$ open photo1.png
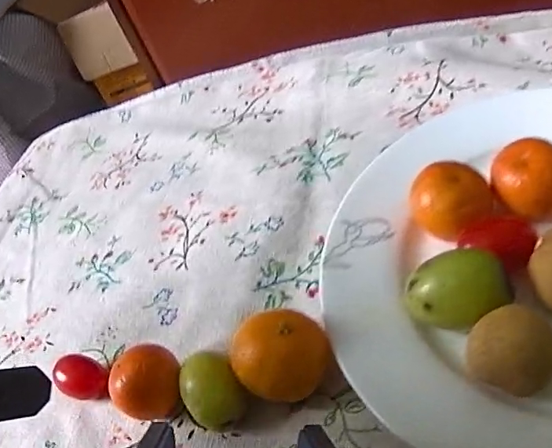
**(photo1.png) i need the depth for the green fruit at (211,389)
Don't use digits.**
Eight inches

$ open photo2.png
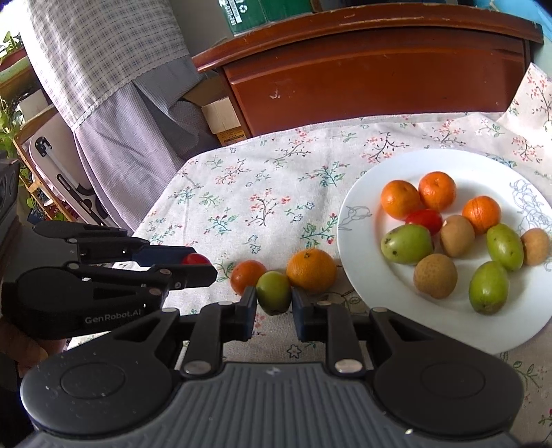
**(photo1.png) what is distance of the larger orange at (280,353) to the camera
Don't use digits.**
Eight inches

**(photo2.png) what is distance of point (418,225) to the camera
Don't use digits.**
Six inches

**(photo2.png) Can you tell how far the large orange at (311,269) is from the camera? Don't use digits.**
Seven inches

